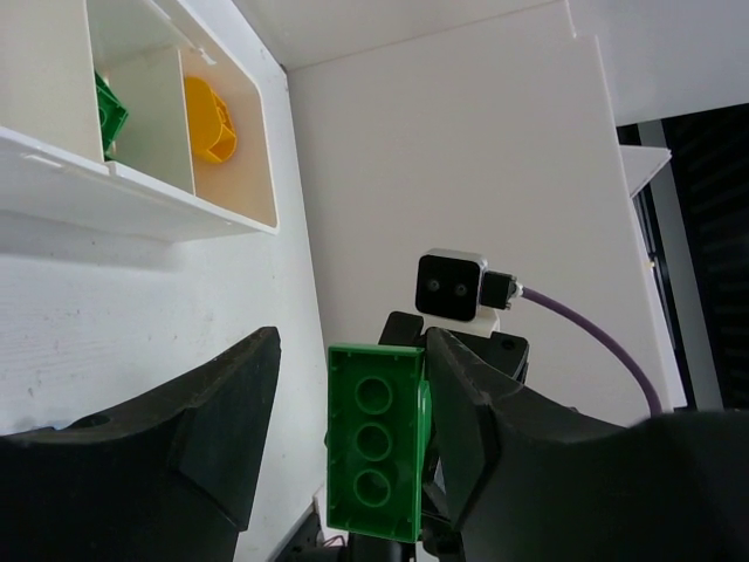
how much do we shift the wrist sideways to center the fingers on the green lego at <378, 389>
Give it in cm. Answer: right: 0.6 cm
